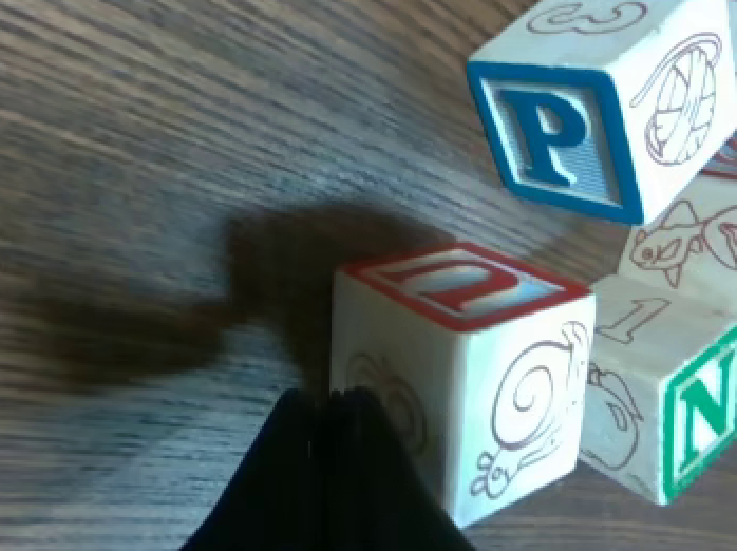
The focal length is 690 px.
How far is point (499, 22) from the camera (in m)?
0.122
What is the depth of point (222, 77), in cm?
9.4
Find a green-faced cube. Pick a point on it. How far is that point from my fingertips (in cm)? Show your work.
Where the fingertips would meet: at (325, 423), depth ≈ 9.5 cm
Green-faced cube: at (666, 359), depth ≈ 12.6 cm
Ahead = object depth − fingertip depth = 12.6 − 9.5 = 3.1 cm
Right of the fingertips ≈ 6.2 cm
Down from the fingertips ≈ -0.1 cm
Distance = √(ahead² + right² + down²) = √(3.1² + 6.2² + (-0.1)²) = 6.9 cm
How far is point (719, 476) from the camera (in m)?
0.217
